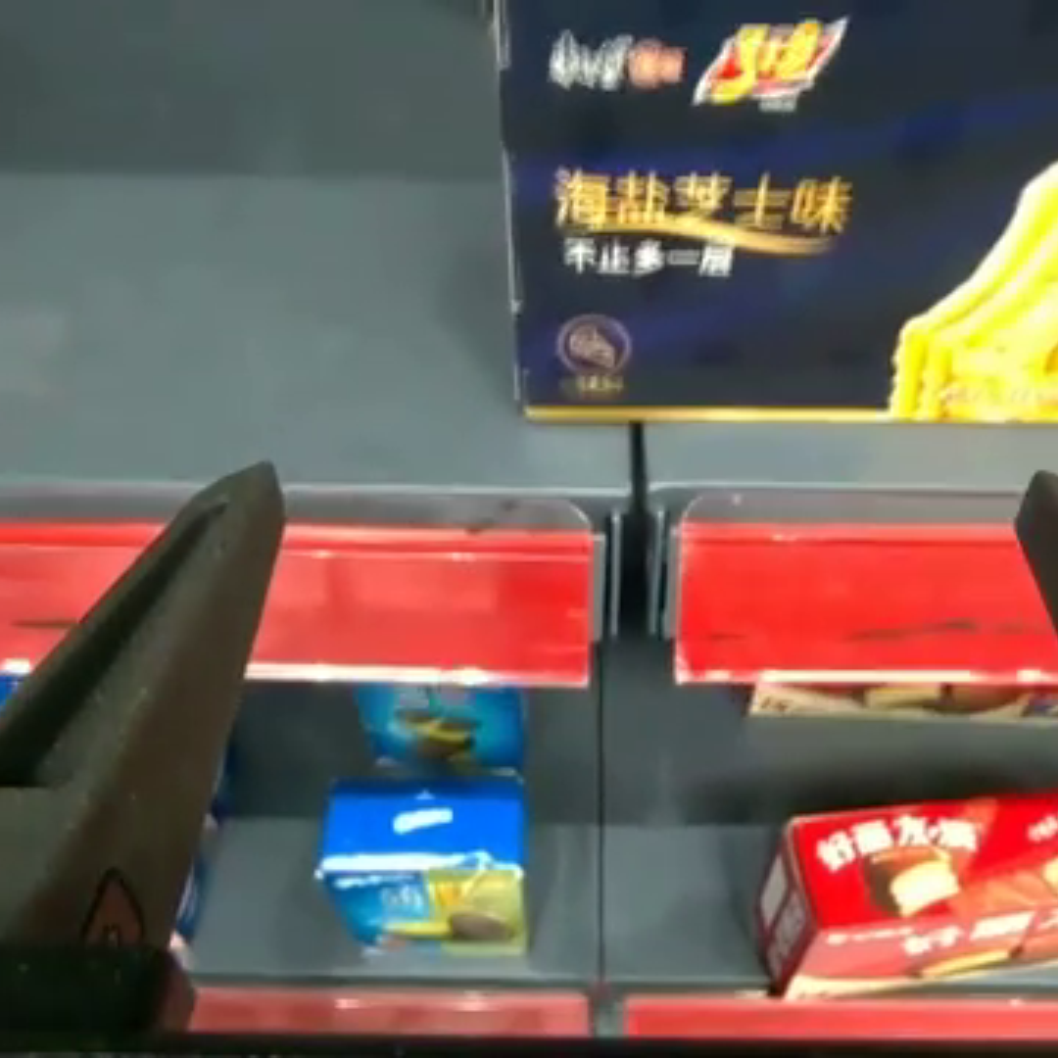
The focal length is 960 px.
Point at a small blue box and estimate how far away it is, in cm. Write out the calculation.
Pixel: (427, 839)
Edges: (318, 864), (524, 864)
Size in the image = 524 − 318 = 206 px
Physical size ≈ 9.6 cm
Distance from the camera = focal length × physical size ÷ size in the image = 960 × 9.6 ÷ 206 = 44.7 cm
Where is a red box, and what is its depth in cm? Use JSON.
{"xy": [936, 891], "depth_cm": 45.2}
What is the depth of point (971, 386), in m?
0.229
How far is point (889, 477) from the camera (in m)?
0.227
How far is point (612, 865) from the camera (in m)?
0.568
